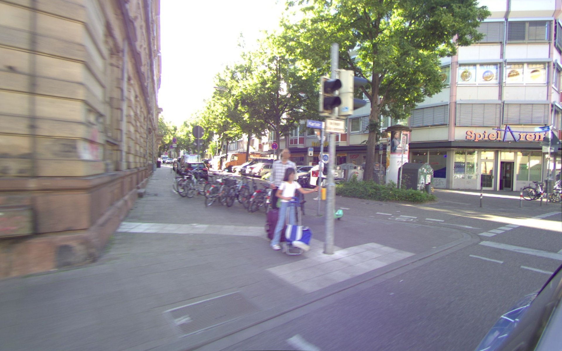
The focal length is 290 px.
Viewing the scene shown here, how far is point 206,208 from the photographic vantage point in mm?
8920

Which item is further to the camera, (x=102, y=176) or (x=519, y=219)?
(x=519, y=219)

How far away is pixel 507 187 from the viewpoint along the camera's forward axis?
23.0 m

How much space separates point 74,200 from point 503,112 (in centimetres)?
2711

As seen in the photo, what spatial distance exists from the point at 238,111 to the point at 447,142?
22259 mm

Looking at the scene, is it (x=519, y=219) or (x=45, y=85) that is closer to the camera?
(x=45, y=85)

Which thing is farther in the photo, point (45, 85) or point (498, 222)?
point (498, 222)

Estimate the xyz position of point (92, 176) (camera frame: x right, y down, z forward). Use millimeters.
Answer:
(-2699, 61, 4235)

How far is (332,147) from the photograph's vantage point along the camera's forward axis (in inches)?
1212

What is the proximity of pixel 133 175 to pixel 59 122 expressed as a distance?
6839mm

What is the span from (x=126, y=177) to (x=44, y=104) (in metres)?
4.69

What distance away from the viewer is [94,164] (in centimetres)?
466

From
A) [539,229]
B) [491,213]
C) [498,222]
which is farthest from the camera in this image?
[491,213]

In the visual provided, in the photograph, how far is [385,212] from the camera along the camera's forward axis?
9427 mm

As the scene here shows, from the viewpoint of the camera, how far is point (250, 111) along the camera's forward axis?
25149 mm

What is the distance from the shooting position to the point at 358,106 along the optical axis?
16.7ft

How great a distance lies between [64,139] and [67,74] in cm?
86

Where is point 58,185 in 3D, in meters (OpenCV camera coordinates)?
(-2.89, 0.17, 3.83)

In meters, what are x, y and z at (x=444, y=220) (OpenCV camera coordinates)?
(4.81, 1.35, 8.38)

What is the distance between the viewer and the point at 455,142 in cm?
2144

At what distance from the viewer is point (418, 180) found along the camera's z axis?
15632 millimetres

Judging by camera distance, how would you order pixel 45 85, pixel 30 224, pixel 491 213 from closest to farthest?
pixel 30 224 → pixel 45 85 → pixel 491 213

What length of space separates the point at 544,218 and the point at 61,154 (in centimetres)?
1275
